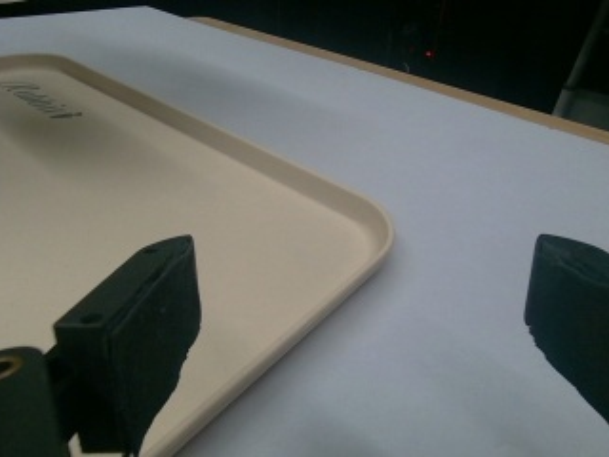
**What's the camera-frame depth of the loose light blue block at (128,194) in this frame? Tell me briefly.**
This photo doesn't show any loose light blue block.

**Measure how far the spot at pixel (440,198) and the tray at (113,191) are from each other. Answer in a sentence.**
As the crow flies, the spot at pixel (440,198) to the tray at (113,191) is 18.3 cm.

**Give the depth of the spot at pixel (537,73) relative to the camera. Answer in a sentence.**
The camera's distance to the spot at pixel (537,73) comes out to 136.0 cm.

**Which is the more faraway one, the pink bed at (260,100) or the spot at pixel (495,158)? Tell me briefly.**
The camera can't see the pink bed from here.

